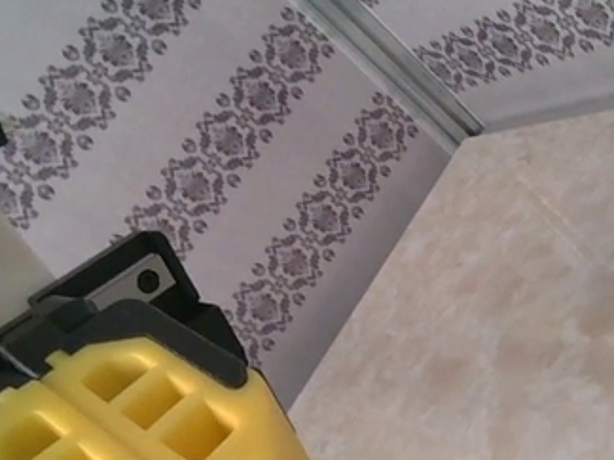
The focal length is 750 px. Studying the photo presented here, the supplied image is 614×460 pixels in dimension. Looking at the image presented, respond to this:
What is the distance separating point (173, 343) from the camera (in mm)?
144

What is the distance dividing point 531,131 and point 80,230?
44.7cm

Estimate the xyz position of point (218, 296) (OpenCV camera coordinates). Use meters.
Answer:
(-0.091, 0.071, 0.796)

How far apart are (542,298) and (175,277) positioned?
405mm

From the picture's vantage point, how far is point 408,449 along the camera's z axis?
0.553 m

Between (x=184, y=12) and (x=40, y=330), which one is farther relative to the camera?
(x=184, y=12)

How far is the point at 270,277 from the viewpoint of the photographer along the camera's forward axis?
2.677ft

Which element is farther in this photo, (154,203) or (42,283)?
(154,203)

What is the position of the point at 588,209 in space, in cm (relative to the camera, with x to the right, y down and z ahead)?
(21.9, -1.7, 56.4)

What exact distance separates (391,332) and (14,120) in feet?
1.305

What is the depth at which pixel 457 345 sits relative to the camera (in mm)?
592

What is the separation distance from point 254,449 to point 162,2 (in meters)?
0.718

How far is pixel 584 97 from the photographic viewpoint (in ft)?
2.291

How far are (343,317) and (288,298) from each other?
65 millimetres

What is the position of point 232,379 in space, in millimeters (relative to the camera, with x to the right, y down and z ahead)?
(-13, 27, 133)

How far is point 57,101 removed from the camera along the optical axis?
0.744 meters

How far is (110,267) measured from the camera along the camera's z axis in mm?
186

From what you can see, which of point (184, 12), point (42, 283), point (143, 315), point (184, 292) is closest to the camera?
point (143, 315)

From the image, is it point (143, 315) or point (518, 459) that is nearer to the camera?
point (143, 315)

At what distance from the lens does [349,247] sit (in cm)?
84.9

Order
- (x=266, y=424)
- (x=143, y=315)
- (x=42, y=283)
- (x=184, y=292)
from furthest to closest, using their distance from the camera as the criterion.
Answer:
1. (x=184, y=292)
2. (x=42, y=283)
3. (x=143, y=315)
4. (x=266, y=424)

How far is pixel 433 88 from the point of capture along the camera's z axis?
0.857 meters

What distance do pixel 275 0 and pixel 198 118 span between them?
0.152 metres
